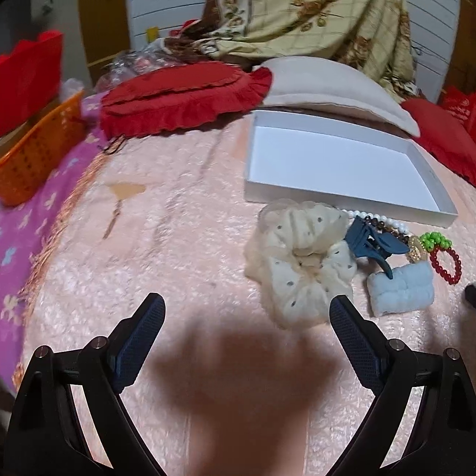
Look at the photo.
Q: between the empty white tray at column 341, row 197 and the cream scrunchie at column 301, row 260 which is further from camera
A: the empty white tray
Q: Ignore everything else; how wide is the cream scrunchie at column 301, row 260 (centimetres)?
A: 10.7 centimetres
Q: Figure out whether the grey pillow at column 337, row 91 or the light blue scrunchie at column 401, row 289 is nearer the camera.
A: the light blue scrunchie
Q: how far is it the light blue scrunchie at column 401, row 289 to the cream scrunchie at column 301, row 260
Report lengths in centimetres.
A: 10.2 centimetres
